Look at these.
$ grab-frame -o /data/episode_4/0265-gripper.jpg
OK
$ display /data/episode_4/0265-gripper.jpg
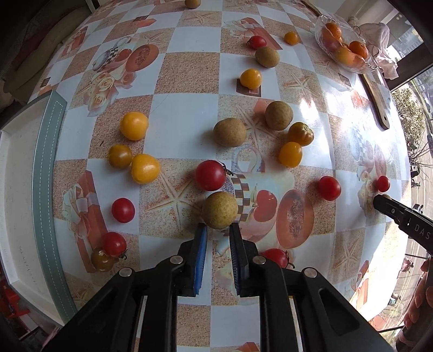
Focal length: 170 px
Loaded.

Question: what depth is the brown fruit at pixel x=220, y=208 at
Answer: It's about 11.4 cm away.

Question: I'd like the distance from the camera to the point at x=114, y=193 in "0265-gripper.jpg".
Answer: 12.9 cm or so.

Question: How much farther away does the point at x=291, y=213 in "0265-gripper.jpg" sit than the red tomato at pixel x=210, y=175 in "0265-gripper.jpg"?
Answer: Around 2.1 cm deeper.

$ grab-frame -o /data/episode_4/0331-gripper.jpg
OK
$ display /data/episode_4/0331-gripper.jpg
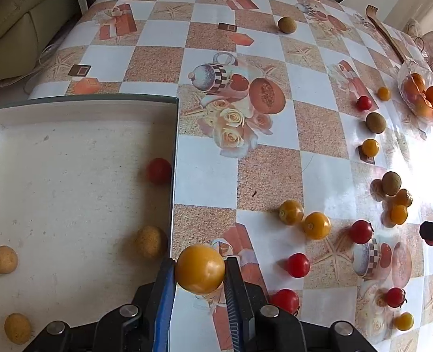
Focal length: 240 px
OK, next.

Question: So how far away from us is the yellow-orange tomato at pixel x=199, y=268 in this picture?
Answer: The yellow-orange tomato at pixel x=199, y=268 sits about 10.6 cm away.

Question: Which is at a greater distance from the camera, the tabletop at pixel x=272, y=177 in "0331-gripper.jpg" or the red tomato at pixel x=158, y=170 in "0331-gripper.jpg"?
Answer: The tabletop lies farther out.

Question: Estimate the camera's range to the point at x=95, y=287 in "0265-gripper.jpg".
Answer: Around 11.7 cm.

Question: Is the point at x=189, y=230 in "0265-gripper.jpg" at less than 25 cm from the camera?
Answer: yes

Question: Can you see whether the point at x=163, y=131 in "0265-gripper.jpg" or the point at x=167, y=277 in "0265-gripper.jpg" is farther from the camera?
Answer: The point at x=163, y=131 in "0265-gripper.jpg", it's more distant.

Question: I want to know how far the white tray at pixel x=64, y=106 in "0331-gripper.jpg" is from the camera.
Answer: The depth is 19.1 cm.

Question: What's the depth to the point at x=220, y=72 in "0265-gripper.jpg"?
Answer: Maybe 14.6 cm.

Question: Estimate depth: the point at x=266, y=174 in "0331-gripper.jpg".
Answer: About 22.2 cm from the camera.

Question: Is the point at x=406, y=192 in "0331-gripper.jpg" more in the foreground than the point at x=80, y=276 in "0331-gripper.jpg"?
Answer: no

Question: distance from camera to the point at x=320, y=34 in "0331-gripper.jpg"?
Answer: 33.6 cm or so.

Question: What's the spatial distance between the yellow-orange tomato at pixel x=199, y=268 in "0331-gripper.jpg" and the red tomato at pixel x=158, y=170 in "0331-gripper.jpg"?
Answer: I'd say 10.3 cm.

